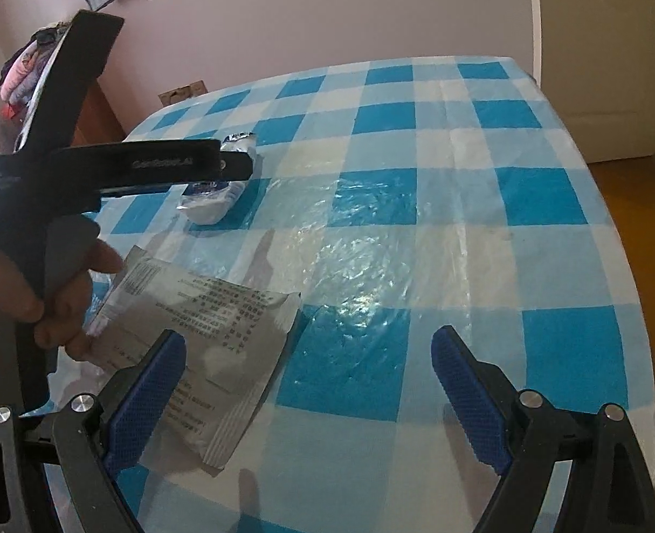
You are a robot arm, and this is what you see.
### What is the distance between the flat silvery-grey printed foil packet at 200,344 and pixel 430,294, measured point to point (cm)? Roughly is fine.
Approximately 12 cm.

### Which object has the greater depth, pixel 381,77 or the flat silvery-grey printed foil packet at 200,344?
Pixel 381,77.

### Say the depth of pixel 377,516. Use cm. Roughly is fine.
Approximately 10 cm.

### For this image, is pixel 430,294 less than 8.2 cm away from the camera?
No.

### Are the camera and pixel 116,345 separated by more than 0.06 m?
Yes.

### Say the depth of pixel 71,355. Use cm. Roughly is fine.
Approximately 15 cm.

